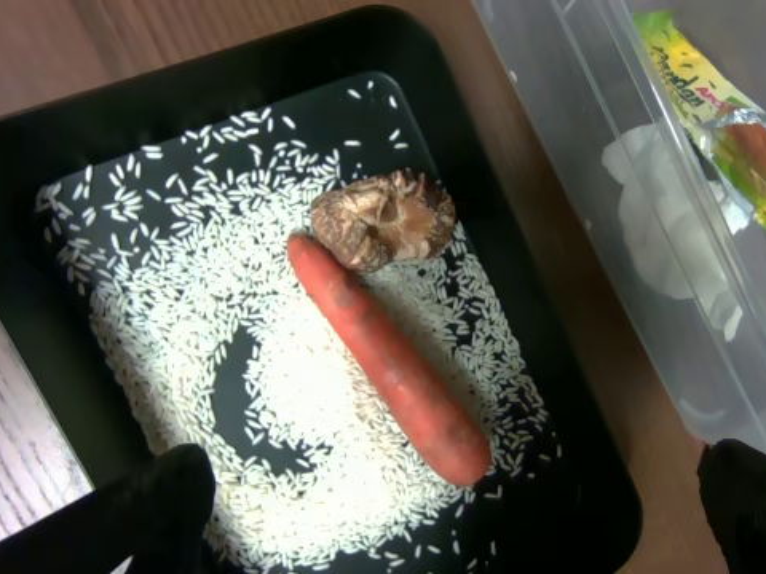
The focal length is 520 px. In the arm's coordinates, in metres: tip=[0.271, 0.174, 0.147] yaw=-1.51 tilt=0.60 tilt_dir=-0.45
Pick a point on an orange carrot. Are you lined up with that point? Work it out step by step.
Orange carrot: pixel (388, 359)
Where the gripper would land if it went straight down: (351, 378)
Error right in the image: about 0.013 m
Error up in the image: about 0.010 m
Image right, in the arm's axes = (cos(yaw), sin(yaw)) = (cos(-1.51), sin(-1.51)) = (0.061, -0.998)
Image up, in the arm's axes = (-sin(yaw), cos(yaw)) = (0.998, 0.061)
Move = error right * image right + error up * image up = 0.013 * (0.061, -0.998) + 0.010 * (0.998, 0.061) = (0.011, -0.012) m
New position = tip + move = (0.271, 0.174) + (0.011, -0.012) = (0.282, 0.162) m
Distance to move = sqrt(0.011^2 + (-0.012)^2) = 0.016 m
Lined up (within 0.02 m)? 0.016 < 0.02, so yes
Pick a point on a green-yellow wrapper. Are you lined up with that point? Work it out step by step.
Green-yellow wrapper: pixel (750, 136)
Where the gripper would land if it went straight down: (351, 378)
Error right in the image: about 0.171 m
Error up in the image: about 0.113 m
Image right, in the arm's axes = (cos(yaw), sin(yaw)) = (cos(-1.51), sin(-1.51)) = (0.061, -0.998)
Image up, in the arm's axes = (-sin(yaw), cos(yaw)) = (0.998, 0.061)
Move = error right * image right + error up * image up = 0.171 * (0.061, -0.998) + 0.113 * (0.998, 0.061) = (0.123, -0.164) m
New position = tip + move = (0.271, 0.174) + (0.123, -0.164) = (0.394, 0.010) m
Distance to move = sqrt(0.123^2 + (-0.164)^2) = 0.205 m
Lined up (within 0.02 m)? 0.205 >= 0.02, so no
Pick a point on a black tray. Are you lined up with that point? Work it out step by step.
Black tray: pixel (40, 144)
Where the gripper would land if it went straight down: (351, 378)
Error right in the image: about -0.118 m
Error up in the image: about 0.090 m
Image right, in the arm's axes = (cos(yaw), sin(yaw)) = (cos(-1.51), sin(-1.51)) = (0.061, -0.998)
Image up, in the arm's axes = (-sin(yaw), cos(yaw)) = (0.998, 0.061)
Move = error right * image right + error up * image up = -0.118 * (0.061, -0.998) + 0.090 * (0.998, 0.061) = (0.083, 0.123) m
New position = tip + move = (0.271, 0.174) + (0.083, 0.123) = (0.354, 0.297) m
Distance to move = sqrt(0.083^2 + 0.123^2) = 0.148 m
Lined up (within 0.02 m)? 0.148 >= 0.02, so no
